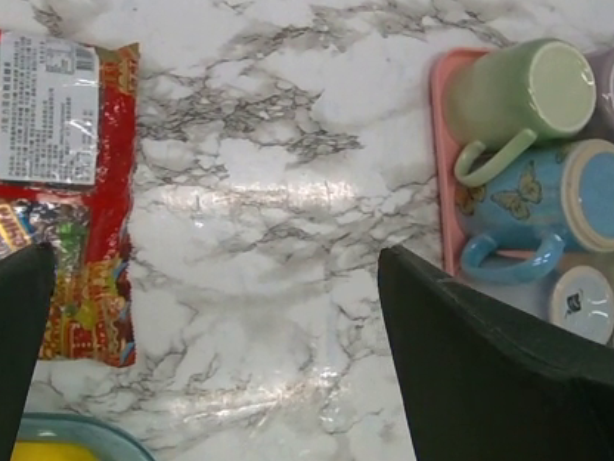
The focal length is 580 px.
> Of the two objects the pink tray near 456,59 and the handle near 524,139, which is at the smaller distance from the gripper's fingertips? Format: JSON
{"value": "handle"}
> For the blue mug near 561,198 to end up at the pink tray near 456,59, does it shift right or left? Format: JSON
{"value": "left"}
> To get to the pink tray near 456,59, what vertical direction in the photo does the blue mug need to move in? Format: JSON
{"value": "up"}
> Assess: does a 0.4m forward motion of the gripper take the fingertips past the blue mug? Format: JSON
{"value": true}
